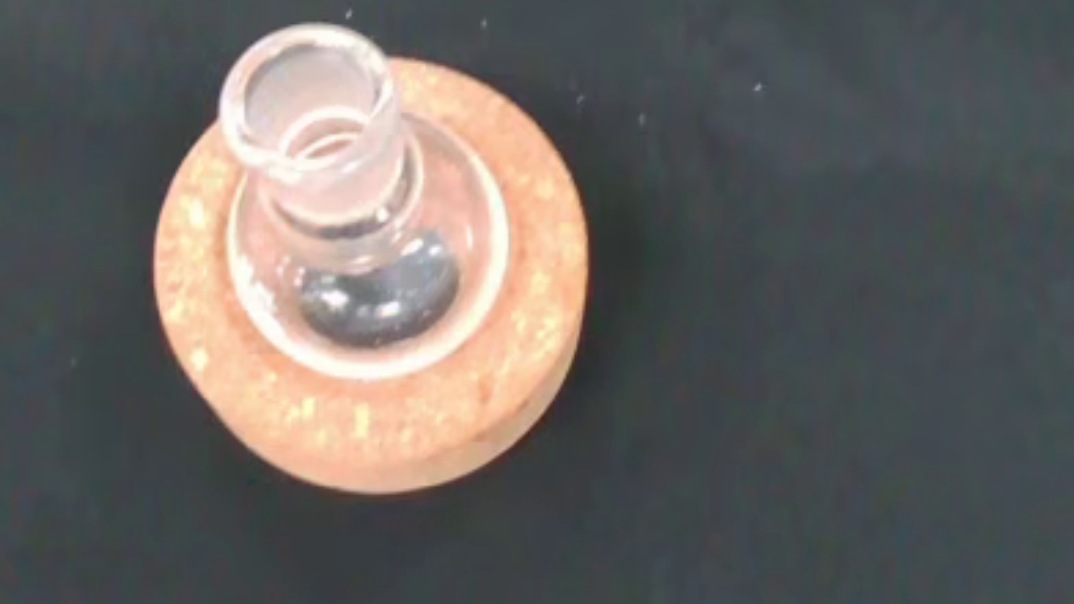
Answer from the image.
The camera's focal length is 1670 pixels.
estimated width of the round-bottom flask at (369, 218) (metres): 0.047
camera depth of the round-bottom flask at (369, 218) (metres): 0.268
